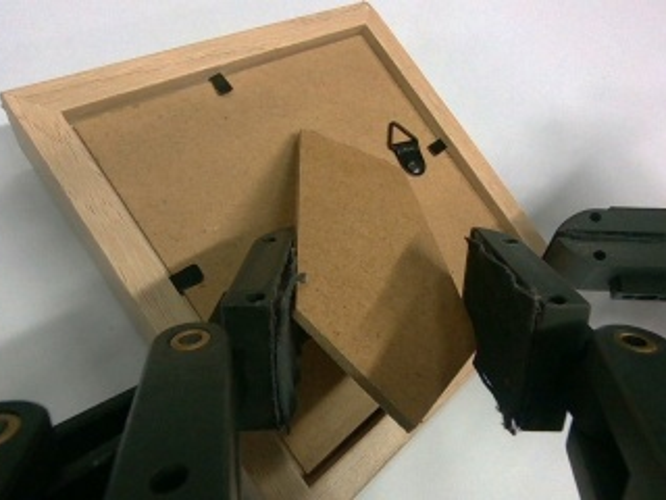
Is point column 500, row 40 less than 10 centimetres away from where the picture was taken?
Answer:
Nope.
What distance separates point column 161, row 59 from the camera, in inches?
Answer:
Point column 161, row 59 sits about 4.7 inches away.
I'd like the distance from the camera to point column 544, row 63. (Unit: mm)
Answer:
Point column 544, row 63 sits about 250 millimetres away.
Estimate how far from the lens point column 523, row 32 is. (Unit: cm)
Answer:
The camera is 25.2 centimetres from point column 523, row 32.
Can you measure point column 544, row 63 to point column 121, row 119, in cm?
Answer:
It comes to 23.1 centimetres.
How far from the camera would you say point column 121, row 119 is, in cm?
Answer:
Close to 11.3 centimetres.
